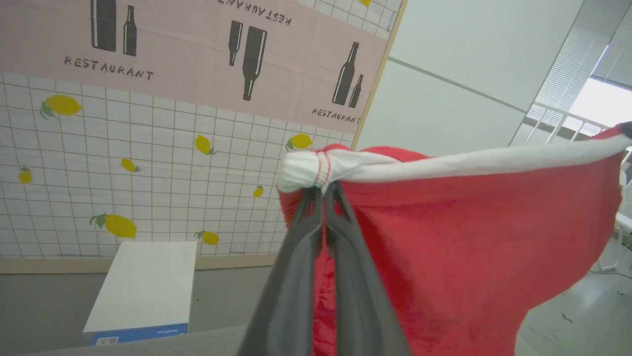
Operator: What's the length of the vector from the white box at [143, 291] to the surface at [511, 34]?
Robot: About 172.3cm apart.
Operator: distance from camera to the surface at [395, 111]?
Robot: The camera is 106.2cm from the surface at [395, 111].
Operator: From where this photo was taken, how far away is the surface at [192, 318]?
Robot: 74.2cm.
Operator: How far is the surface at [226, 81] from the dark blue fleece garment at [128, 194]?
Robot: The camera can't see the dark blue fleece garment from here.
